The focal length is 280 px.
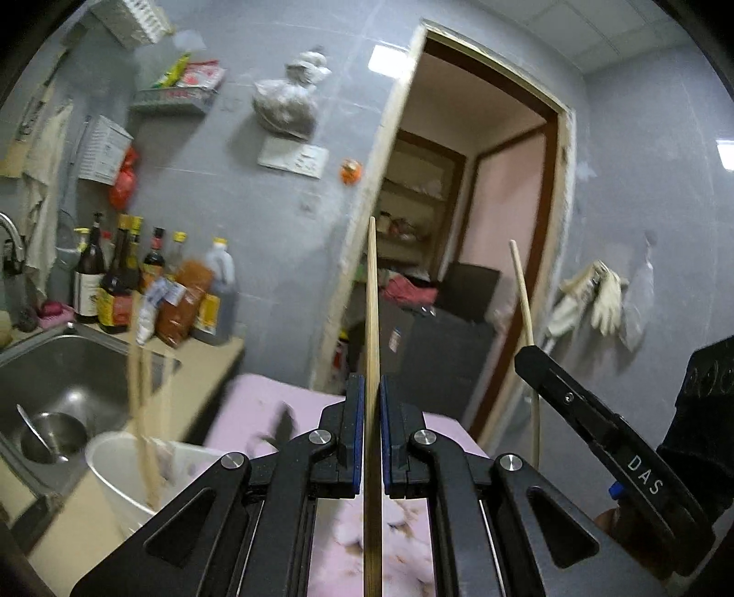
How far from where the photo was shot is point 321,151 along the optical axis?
0.65 m

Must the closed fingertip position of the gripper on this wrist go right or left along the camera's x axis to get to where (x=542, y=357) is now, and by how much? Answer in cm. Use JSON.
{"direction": "right", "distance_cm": 9.2}

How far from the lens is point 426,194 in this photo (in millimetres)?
1989

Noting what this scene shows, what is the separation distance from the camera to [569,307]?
2.544ft

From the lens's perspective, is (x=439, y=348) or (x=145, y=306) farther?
(x=439, y=348)

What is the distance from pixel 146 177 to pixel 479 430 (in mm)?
1507

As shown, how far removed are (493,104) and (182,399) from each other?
7.226 ft

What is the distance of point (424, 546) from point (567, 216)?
1.12 meters

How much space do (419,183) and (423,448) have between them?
2239 mm

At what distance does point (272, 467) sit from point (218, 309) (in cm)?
61.8

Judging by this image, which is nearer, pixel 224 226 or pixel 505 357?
pixel 224 226

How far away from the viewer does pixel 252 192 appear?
2.115ft

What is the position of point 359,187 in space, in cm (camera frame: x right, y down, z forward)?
(-2.3, -32.6, 70.4)

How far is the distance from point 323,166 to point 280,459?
73.2 cm

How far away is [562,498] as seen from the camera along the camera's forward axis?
0.152 feet

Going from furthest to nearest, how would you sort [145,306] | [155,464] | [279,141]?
[279,141], [145,306], [155,464]

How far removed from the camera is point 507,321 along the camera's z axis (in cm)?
122.6

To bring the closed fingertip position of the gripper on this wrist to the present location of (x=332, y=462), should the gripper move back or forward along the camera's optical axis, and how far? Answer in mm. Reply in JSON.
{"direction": "back", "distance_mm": 56}

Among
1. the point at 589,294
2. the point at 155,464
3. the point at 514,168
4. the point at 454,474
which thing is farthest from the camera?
the point at 514,168

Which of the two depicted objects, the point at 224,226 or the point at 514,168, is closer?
the point at 224,226

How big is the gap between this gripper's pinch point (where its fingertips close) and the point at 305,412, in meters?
0.38

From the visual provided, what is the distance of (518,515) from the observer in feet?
0.15

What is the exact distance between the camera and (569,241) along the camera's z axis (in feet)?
2.80

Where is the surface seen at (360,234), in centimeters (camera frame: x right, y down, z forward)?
(-2.2, -20.3, 74.1)

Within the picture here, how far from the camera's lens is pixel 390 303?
1446 millimetres

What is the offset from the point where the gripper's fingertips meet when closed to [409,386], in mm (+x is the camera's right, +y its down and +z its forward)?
(189, 320, 1122)

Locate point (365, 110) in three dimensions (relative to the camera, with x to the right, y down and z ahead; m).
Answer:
(-0.007, -0.565, 0.654)
